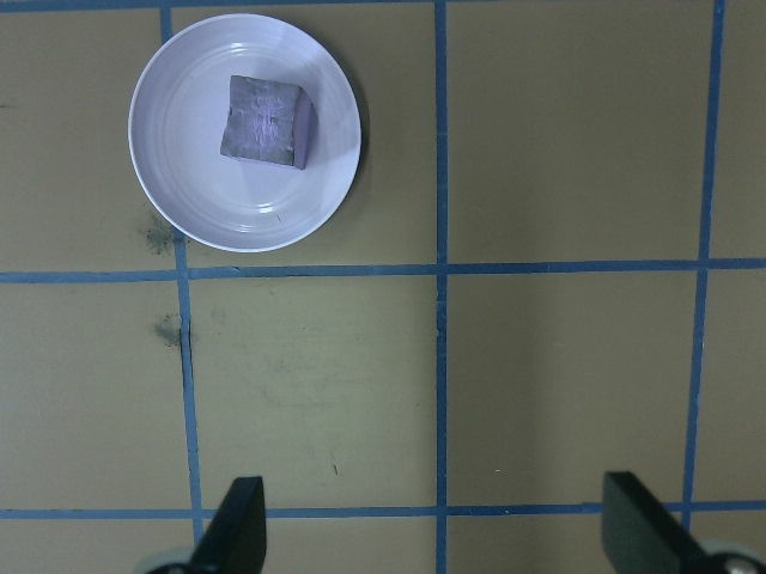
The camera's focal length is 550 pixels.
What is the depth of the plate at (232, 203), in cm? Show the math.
Physical size ≈ 19.7 cm
Opposite edges: (128, 133), (359, 133)
Size in pixels = 359 - 128 = 231 px
Distance = focal length * physical size / size in pixels = 550 * 19.7 / 231 = 46.9 cm
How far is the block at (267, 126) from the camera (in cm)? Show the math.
Physical size ≈ 6.0 cm
Opposite edges: (262, 160), (274, 82)
Size in pixels = sqrt((274 - 262)^2 + (160 - 82)^2) = 79 px
Distance = focal length * physical size / size in pixels = 550 * 6.0 / 79 = 41.8 cm
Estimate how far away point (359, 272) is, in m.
0.51
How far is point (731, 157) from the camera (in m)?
0.49
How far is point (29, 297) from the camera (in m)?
0.51
